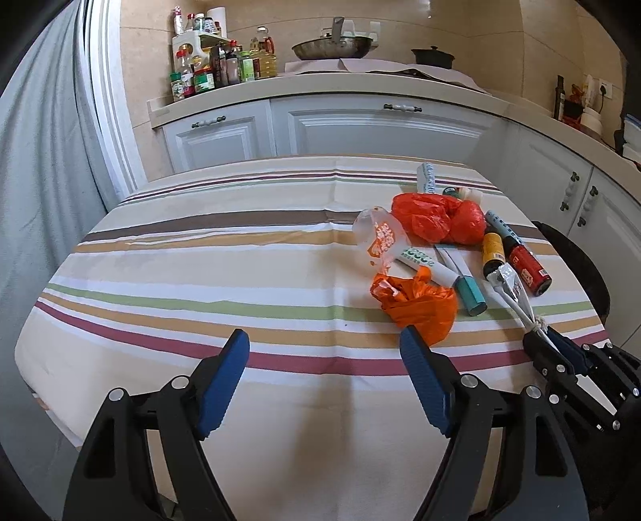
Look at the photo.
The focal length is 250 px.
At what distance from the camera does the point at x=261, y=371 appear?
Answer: Roughly 141 millimetres from the viewpoint.
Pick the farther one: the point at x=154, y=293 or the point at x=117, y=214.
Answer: The point at x=117, y=214, by depth.
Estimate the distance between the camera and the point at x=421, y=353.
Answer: That's 90 millimetres.
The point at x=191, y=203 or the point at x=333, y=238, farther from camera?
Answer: The point at x=191, y=203 is more distant.
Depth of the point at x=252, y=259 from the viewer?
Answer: Around 221 millimetres.
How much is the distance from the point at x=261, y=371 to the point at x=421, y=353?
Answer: roughly 99 millimetres
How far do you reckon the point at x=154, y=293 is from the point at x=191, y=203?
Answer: Looks like 186 millimetres.
